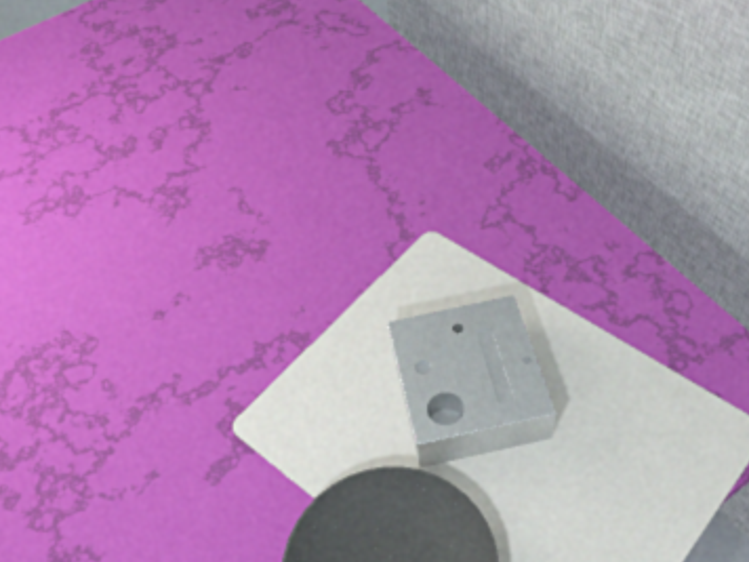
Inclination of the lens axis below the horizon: 53 degrees
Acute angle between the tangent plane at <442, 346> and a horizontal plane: 0 degrees
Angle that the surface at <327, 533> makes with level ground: 38 degrees
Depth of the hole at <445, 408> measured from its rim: 3.5 cm
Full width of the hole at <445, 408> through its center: 3.6 cm
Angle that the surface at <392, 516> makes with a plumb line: 64 degrees
